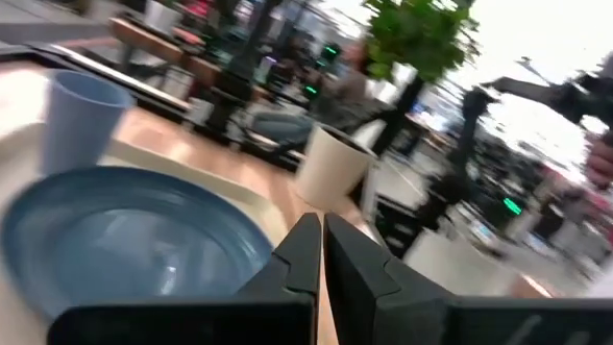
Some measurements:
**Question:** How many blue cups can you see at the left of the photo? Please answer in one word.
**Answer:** One

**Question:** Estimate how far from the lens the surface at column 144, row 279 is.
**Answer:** 12.6 inches

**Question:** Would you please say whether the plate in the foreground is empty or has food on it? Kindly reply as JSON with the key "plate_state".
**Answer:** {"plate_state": "empty"}

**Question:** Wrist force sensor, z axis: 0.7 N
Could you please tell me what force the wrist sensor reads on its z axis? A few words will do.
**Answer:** 0.7 N

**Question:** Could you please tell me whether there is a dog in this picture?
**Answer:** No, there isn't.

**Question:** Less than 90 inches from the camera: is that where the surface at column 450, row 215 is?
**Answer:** yes

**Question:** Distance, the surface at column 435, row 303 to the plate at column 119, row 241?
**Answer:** 14.9 inches

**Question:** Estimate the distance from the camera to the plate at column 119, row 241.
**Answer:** 13.7 inches

